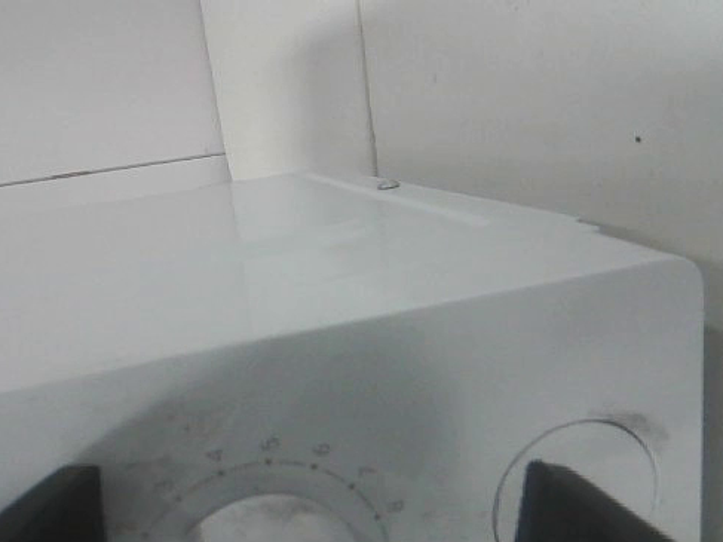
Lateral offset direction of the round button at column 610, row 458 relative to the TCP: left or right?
Right
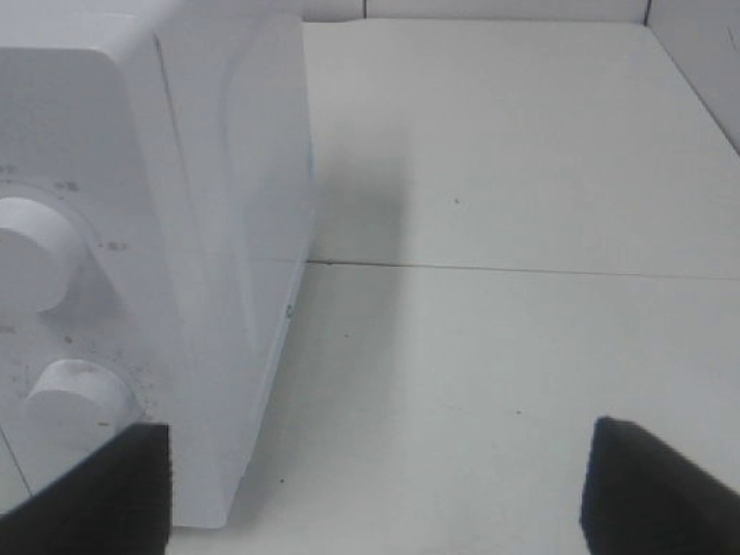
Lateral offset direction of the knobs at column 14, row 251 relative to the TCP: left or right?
Left
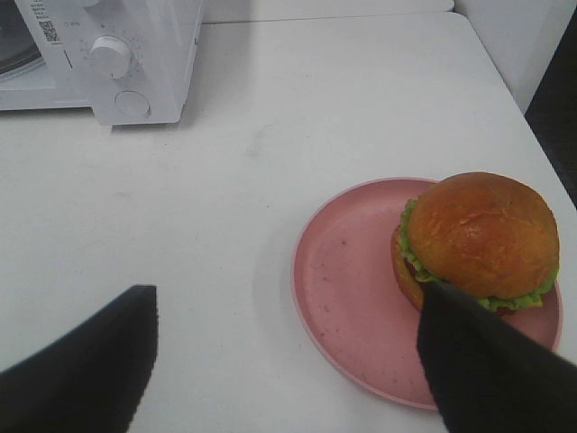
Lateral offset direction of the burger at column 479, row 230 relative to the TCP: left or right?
Right
